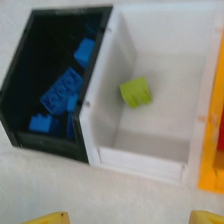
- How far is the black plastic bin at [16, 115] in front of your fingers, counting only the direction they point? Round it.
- Approximately 0.20 metres.
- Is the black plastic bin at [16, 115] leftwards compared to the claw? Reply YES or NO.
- YES.
